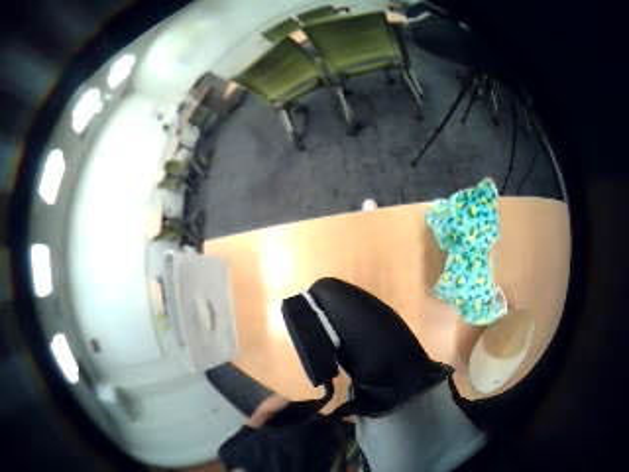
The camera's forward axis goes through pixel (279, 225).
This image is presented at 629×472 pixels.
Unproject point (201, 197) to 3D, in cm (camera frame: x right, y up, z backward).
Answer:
(-129.1, 47.4, -232.8)

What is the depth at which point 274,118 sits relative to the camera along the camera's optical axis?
1557 mm

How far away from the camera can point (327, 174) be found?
3.519 ft

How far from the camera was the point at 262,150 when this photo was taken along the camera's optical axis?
5.180 feet

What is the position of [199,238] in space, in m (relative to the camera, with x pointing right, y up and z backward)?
(-1.226, -0.196, -2.164)

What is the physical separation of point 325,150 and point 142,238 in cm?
309.2

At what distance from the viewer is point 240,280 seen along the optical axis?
1.348 feet

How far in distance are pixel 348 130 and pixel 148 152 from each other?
3527 millimetres

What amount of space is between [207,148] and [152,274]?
2.582 m

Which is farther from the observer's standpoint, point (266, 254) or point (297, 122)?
point (297, 122)

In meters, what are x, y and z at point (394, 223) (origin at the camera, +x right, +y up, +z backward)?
(0.171, 0.004, -0.194)

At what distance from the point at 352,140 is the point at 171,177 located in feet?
9.810

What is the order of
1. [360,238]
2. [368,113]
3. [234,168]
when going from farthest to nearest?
[234,168] → [368,113] → [360,238]

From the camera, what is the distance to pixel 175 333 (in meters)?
0.414

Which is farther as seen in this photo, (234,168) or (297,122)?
(234,168)

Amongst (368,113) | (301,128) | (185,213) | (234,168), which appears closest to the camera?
(368,113)

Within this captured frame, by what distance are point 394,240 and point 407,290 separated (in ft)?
0.255

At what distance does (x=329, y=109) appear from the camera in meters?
1.119

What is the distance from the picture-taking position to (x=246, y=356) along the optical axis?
1.211 feet

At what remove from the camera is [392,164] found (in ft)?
2.579

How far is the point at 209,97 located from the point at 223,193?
1844mm

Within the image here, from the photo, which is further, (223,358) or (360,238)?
(223,358)

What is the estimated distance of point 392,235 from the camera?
0.195 meters
